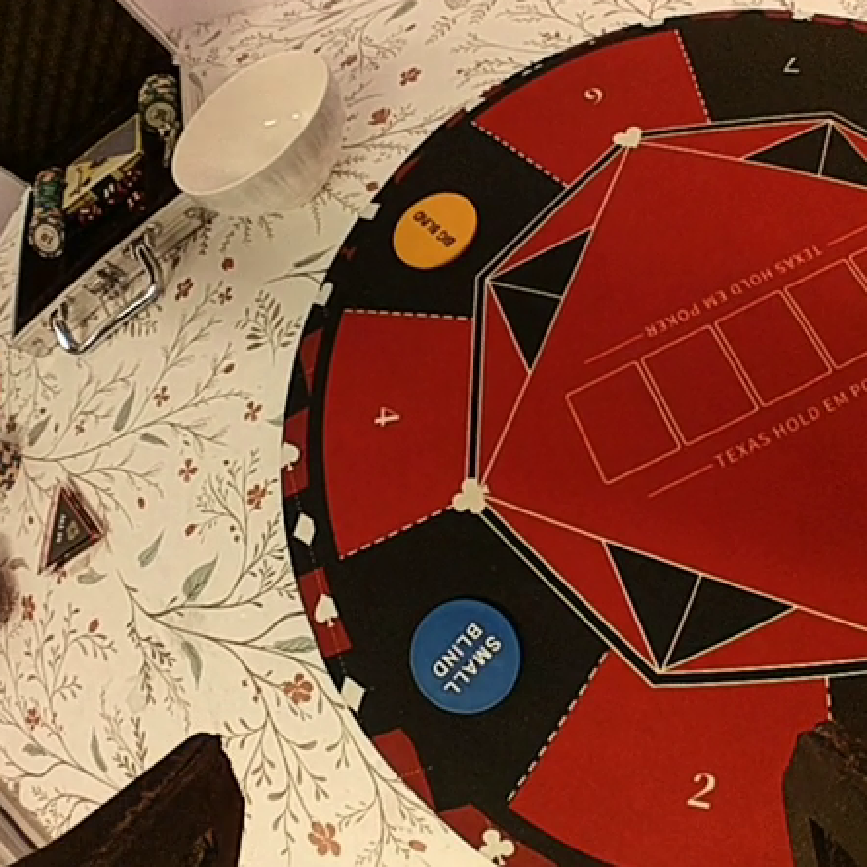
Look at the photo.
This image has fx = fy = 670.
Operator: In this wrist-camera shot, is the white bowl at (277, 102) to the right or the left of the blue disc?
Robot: left
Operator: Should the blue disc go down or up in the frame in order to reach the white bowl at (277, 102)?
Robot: up
